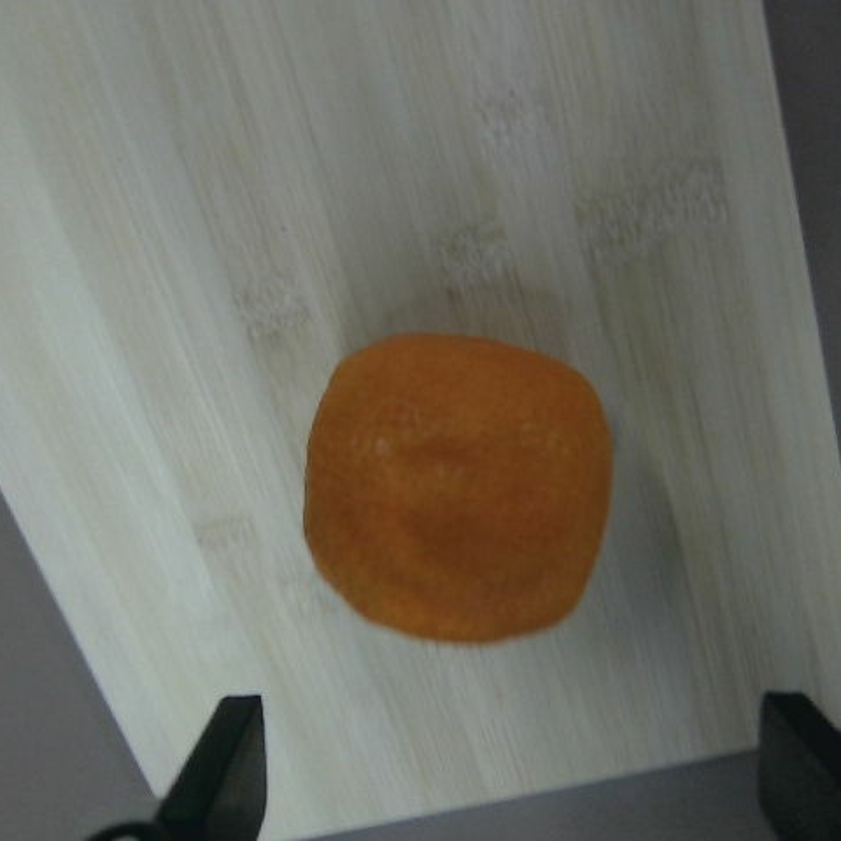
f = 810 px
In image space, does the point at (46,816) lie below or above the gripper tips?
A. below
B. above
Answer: A. below
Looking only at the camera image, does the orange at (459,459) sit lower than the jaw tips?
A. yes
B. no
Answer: B. no
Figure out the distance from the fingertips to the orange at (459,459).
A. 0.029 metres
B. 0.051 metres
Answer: B. 0.051 metres
